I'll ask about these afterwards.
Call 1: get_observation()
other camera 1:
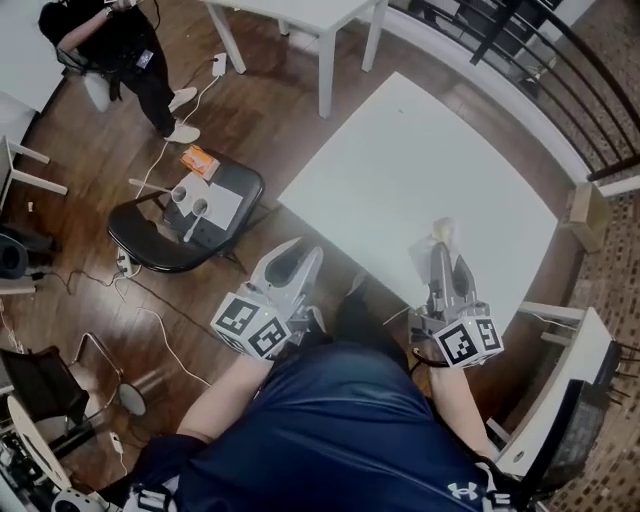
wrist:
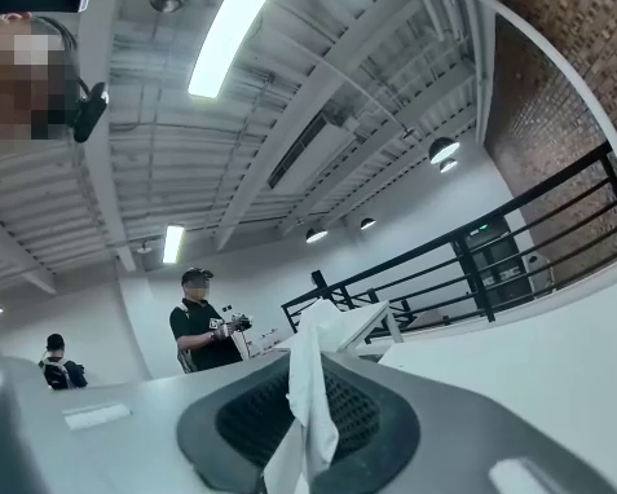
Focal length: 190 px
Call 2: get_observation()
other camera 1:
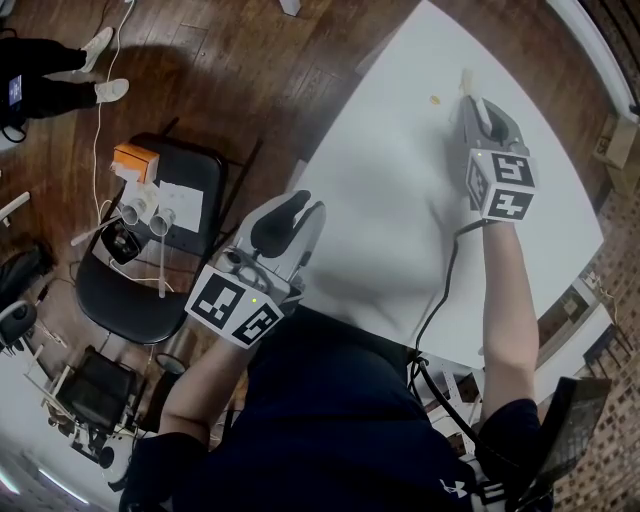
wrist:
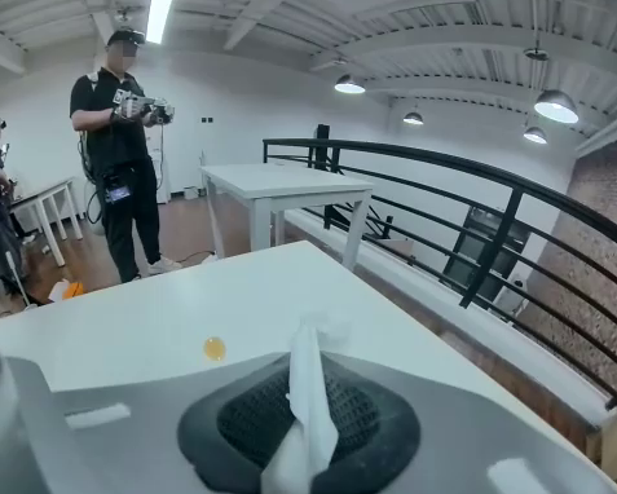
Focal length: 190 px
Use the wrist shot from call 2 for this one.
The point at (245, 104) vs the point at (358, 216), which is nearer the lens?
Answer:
point at (358, 216)
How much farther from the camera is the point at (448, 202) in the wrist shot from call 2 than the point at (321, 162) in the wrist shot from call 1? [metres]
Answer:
1.4
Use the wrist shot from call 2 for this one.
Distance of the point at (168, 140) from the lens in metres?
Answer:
2.6
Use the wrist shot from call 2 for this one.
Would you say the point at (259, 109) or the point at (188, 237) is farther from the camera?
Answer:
point at (259, 109)
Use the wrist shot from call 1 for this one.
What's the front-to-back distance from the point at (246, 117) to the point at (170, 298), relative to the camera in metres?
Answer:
1.3
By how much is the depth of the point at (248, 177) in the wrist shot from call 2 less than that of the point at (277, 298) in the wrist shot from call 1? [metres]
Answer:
3.8
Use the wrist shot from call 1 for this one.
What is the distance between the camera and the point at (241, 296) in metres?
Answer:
4.0
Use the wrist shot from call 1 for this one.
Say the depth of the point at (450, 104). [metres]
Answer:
2.7
